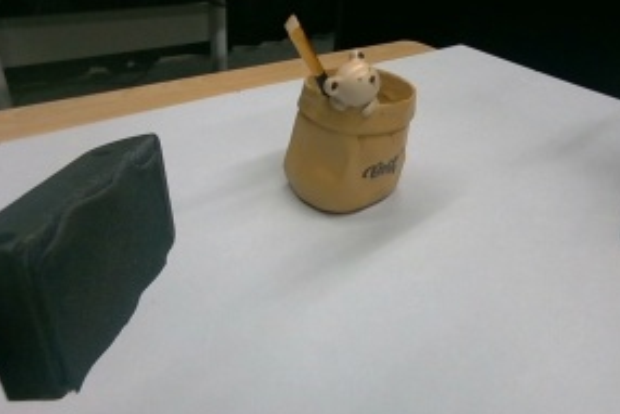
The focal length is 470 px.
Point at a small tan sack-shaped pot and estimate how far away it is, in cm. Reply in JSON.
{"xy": [350, 154], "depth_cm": 29.1}
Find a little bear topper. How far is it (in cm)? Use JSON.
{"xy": [352, 79], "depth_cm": 26.3}
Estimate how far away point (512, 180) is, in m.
0.389
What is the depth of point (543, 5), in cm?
104.6
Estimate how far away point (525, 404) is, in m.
0.213
